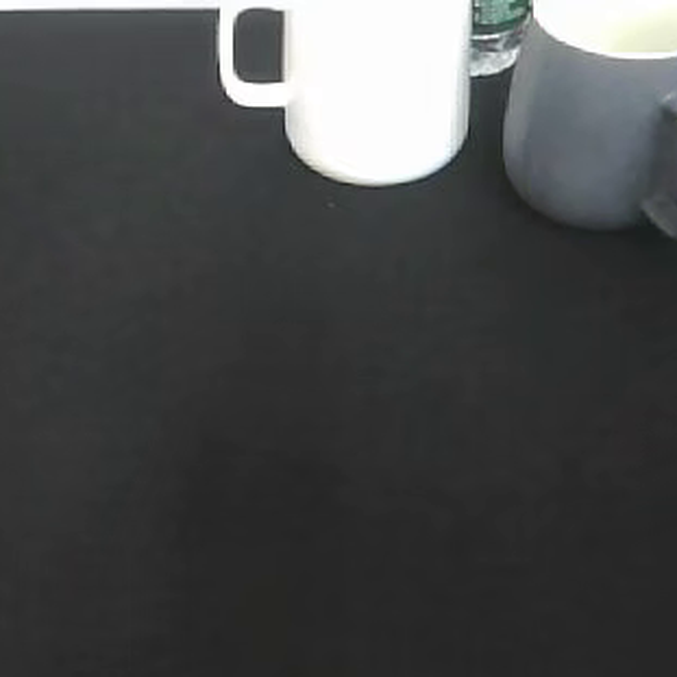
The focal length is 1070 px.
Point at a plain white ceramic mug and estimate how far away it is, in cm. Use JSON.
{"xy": [373, 88], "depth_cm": 46.5}
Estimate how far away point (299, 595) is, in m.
0.346
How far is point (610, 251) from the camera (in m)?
0.465
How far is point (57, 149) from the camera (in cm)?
51.9
